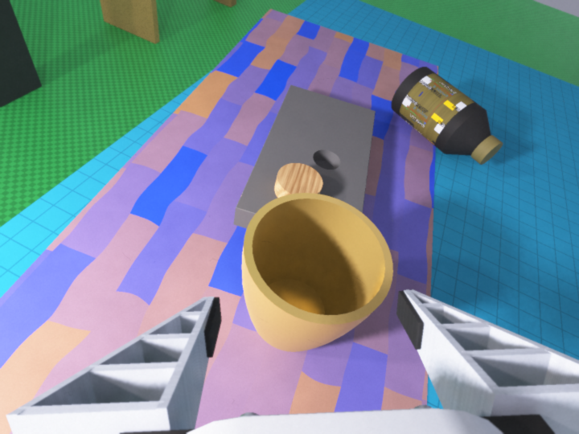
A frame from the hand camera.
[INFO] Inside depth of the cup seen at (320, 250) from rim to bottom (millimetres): 80 mm
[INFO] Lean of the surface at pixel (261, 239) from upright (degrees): 5 degrees
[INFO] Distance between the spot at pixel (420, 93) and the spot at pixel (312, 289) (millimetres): 265 mm
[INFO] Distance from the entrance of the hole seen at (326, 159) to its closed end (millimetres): 14 mm
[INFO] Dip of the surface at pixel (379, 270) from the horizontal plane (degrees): 88 degrees
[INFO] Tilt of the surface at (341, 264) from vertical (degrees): 9 degrees
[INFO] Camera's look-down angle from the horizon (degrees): 50 degrees
